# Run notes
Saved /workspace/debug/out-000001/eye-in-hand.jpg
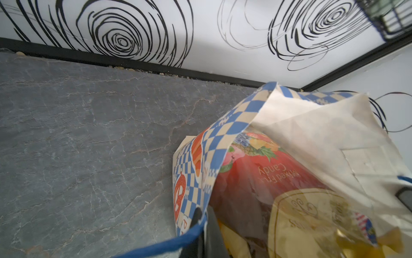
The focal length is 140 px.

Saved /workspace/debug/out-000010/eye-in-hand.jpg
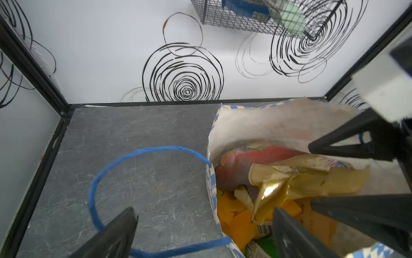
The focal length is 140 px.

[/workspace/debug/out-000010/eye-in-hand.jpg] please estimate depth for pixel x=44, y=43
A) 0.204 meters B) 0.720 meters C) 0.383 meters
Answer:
C) 0.383 meters
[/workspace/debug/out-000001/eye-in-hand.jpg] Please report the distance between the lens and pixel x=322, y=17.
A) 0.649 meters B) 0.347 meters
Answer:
B) 0.347 meters
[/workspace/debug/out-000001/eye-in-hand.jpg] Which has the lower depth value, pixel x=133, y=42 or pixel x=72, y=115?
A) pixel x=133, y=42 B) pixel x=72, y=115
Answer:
B) pixel x=72, y=115
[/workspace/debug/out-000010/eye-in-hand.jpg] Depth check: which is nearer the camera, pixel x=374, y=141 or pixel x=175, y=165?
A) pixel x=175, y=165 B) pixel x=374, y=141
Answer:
B) pixel x=374, y=141
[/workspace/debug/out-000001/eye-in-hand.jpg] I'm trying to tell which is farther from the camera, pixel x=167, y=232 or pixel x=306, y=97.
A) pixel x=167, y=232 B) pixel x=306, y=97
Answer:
A) pixel x=167, y=232
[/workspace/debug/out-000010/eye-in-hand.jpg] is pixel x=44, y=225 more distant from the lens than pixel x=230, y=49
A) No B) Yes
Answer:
A) No
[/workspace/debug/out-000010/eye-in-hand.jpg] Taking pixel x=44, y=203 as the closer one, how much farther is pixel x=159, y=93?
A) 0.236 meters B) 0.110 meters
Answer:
A) 0.236 meters
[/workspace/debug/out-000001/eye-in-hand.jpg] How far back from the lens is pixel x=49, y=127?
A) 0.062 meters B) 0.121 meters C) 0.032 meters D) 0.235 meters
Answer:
D) 0.235 meters
